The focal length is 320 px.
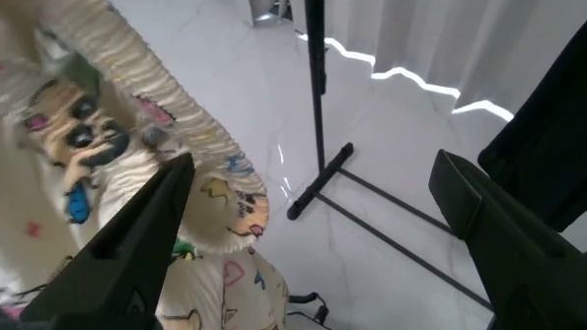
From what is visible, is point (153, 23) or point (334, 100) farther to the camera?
point (153, 23)

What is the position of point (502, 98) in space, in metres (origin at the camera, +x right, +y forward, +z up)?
(0.887, 1.352, 0.285)

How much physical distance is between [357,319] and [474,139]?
872 millimetres

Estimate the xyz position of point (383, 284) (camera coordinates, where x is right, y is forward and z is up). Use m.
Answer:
(0.294, 1.041, -0.392)

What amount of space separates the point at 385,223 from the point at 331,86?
0.743 metres

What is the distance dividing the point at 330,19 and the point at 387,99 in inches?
20.87

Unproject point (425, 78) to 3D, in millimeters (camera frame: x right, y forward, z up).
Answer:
(623, 1509, 411)

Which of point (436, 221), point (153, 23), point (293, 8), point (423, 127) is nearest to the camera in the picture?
point (436, 221)

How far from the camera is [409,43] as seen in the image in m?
1.464

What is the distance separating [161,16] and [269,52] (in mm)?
899

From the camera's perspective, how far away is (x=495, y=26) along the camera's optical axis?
1.143 meters

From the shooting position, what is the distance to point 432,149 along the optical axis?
51.83 inches

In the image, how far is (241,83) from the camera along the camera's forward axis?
64.95 inches

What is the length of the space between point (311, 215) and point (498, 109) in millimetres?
942

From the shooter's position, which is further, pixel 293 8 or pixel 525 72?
pixel 293 8

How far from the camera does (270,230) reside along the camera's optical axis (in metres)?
1.184

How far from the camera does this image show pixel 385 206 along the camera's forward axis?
1199 millimetres

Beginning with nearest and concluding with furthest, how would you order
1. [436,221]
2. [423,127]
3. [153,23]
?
[436,221], [423,127], [153,23]

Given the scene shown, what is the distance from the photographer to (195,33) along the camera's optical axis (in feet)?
6.348

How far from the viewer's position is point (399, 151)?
133.2cm

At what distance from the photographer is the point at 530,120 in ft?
2.125

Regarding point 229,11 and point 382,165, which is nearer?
point 382,165

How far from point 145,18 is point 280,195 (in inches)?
65.87
